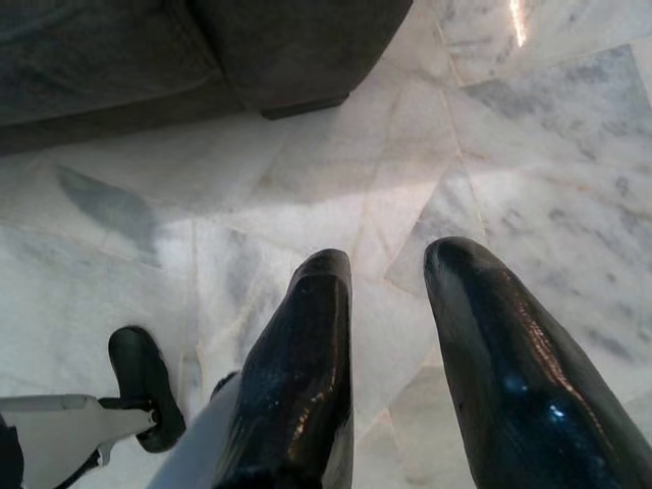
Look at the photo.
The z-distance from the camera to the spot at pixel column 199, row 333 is 64.2 cm.
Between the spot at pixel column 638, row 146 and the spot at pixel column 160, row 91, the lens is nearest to the spot at pixel column 160, row 91.
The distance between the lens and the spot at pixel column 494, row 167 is 65.0 cm.
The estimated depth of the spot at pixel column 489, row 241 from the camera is 64.4 cm.
